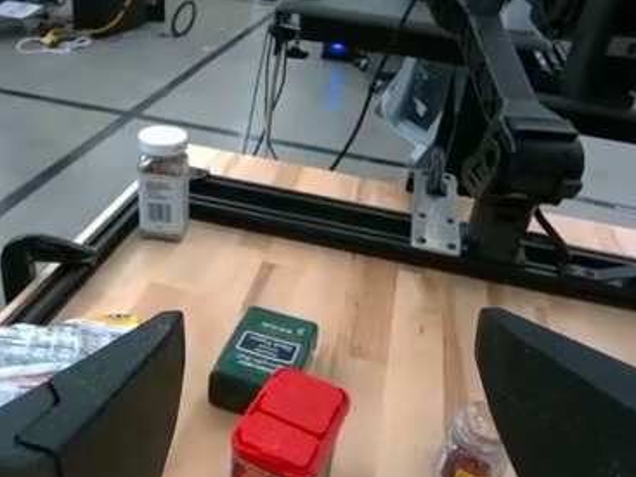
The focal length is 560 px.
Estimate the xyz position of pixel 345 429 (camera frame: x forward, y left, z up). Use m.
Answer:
(0.397, -0.019, -0.134)

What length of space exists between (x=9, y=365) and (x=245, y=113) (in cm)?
313.2

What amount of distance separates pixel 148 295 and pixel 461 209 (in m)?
0.396

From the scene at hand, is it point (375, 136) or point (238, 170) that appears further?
point (375, 136)

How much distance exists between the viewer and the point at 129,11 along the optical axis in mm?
4446

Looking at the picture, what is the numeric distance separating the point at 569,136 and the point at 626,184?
288.9 cm

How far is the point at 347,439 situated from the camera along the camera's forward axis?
1.281ft

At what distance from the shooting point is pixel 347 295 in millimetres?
527

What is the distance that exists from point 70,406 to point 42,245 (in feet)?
1.493

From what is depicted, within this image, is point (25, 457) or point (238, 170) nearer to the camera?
point (25, 457)

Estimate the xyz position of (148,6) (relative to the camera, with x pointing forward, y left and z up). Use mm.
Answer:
(4625, 1440, 1962)

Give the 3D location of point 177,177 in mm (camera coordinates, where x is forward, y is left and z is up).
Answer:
(529, 135, 58)

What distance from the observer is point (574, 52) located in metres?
0.307

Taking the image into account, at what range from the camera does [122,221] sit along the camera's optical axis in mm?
550

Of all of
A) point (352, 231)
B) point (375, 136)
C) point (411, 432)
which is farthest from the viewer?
point (375, 136)

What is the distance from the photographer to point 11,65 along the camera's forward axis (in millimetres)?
3558

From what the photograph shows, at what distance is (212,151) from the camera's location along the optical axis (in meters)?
0.737

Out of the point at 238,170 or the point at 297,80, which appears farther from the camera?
the point at 297,80

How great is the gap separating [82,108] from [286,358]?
10.216 feet

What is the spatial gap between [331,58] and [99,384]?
14.644 feet

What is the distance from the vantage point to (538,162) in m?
0.504

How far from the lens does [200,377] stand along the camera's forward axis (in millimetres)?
418

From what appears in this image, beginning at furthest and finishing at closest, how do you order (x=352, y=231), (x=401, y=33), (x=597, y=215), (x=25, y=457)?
(x=597, y=215)
(x=401, y=33)
(x=352, y=231)
(x=25, y=457)
